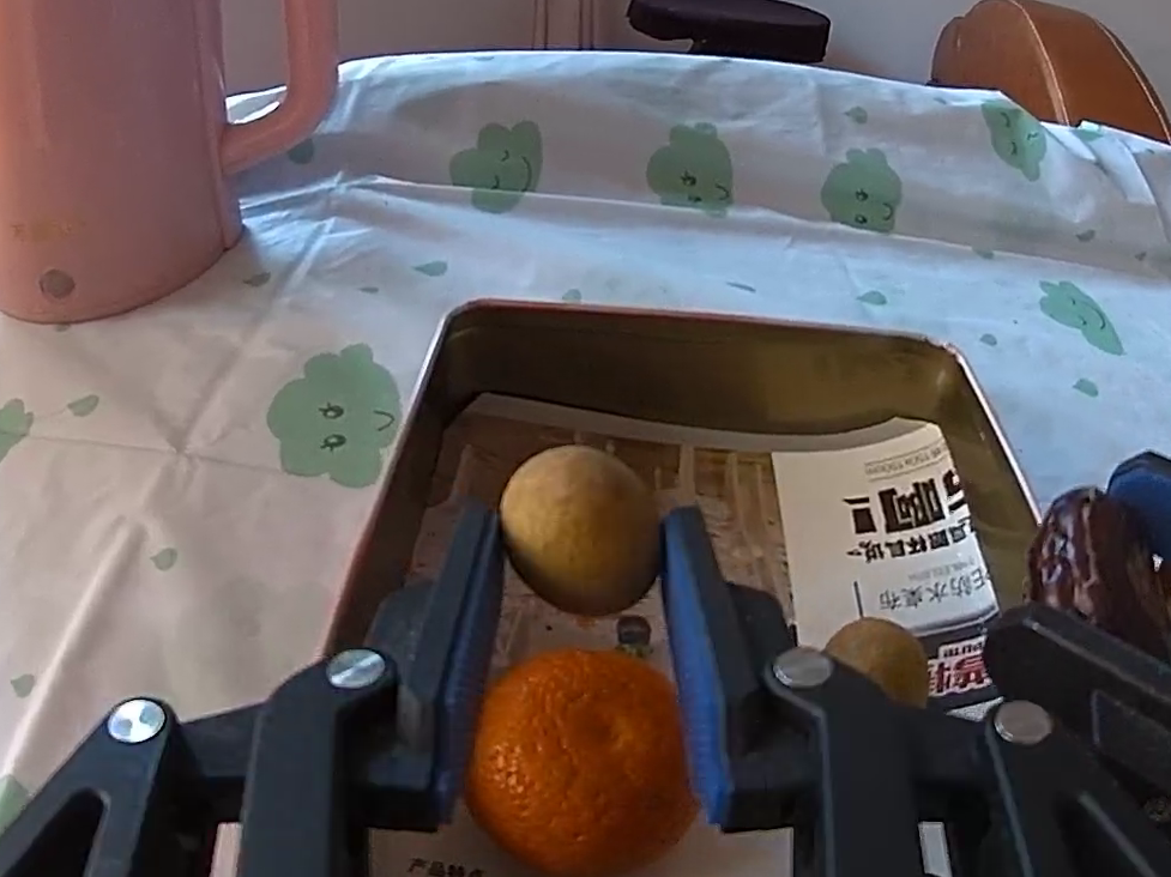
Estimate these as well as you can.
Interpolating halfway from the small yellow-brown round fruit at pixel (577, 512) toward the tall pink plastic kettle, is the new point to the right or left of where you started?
Left.

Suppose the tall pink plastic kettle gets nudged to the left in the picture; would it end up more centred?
No.

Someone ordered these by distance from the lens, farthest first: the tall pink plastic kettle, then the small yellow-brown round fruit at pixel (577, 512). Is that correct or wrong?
Correct.

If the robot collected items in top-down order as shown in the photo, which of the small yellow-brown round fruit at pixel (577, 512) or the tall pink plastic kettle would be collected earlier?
The tall pink plastic kettle.

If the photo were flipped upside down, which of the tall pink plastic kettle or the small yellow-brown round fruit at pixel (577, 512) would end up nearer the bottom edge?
The tall pink plastic kettle.

